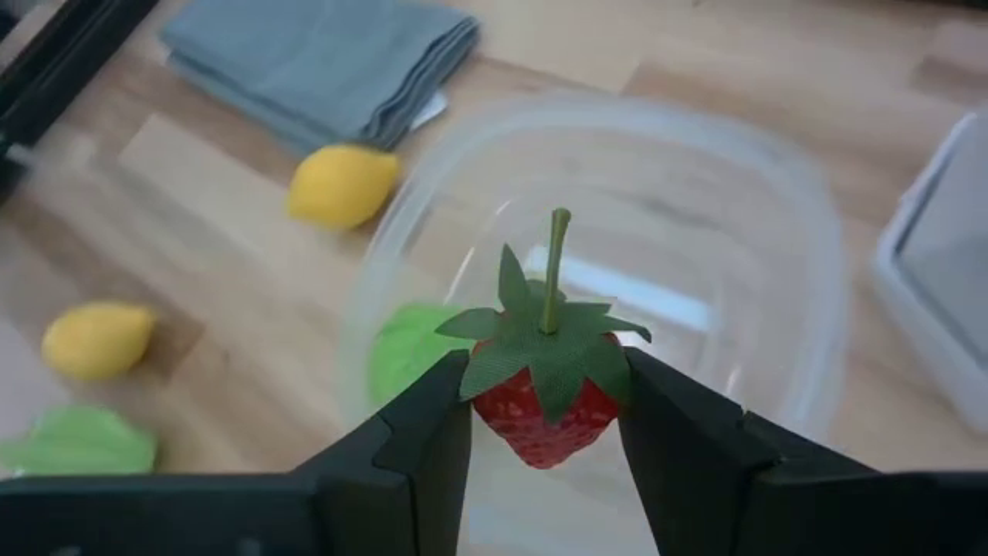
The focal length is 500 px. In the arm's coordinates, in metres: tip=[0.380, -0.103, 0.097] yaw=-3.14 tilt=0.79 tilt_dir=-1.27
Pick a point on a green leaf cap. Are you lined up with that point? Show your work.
Green leaf cap: at (544, 337)
Spot straight below the gripper: (544, 365)
Gap right in the picture ≈ 0.003 m
Gap up in the picture ≈ 0.003 m
Picture right, in the arm's axes = (cos(yaw), sin(yaw)) = (cos(-3.14), sin(-3.14)) = (-1.000, -0.002)
Picture up, in the arm's axes = (-sin(yaw), cos(yaw)) = (0.002, -1.000)
Move = gap right * picture right + gap up * picture up = 0.003 * (-1.000, -0.002) + 0.003 * (0.002, -1.000) = (-0.003, -0.003) m
Target = tip + move = (0.380, -0.103) + (-0.003, -0.003) = (0.377, -0.106) m
Length of the move = sqrt((-0.003)^2 + (-0.003)^2) = 0.004 m
Lined up (within 0.02 m)? 0.004 < 0.02, so yes
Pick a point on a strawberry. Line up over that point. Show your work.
Strawberry: at (544, 385)
Spot straight below the gripper: (544, 365)
Gap right in the picture ≈ 0.003 m
Gap up in the picture ≈ -0.007 m
Picture right, in the arm's axes = (cos(yaw), sin(yaw)) = (cos(-3.14), sin(-3.14)) = (-1.000, -0.002)
Picture up, in the arm's axes = (-sin(yaw), cos(yaw)) = (0.002, -1.000)
Move = gap right * picture right + gap up * picture up = 0.003 * (-1.000, -0.002) + (-0.007) * (0.002, -1.000) = (-0.003, 0.007) m
Target = tip + move = (0.380, -0.103) + (-0.003, 0.007) = (0.377, -0.096) m
Length of the move = sqrt((-0.003)^2 + 0.007^2) = 0.008 m
Lined up already (within 0.02 m)? 0.008 < 0.02, so yes
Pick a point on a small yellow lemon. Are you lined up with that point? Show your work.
Small yellow lemon: at (345, 178)
Spot straight below the gripper: (544, 365)
Gap right in the picture ≈ -0.113 m
Gap up in the picture ≈ 0.118 m
Picture right, in the arm's axes = (cos(yaw), sin(yaw)) = (cos(-3.14), sin(-3.14)) = (-1.000, -0.002)
Picture up, in the arm's axes = (-sin(yaw), cos(yaw)) = (0.002, -1.000)
Move = gap right * picture right + gap up * picture up = -0.113 * (-1.000, -0.002) + 0.118 * (0.002, -1.000) = (0.113, -0.118) m
Target = tip + move = (0.380, -0.103) + (0.113, -0.118) = (0.493, -0.221) m
Length of the move = sqrt(0.113^2 + (-0.118)^2) = 0.163 m
Lined up (within 0.02 m)? 0.163 >= 0.02, so no
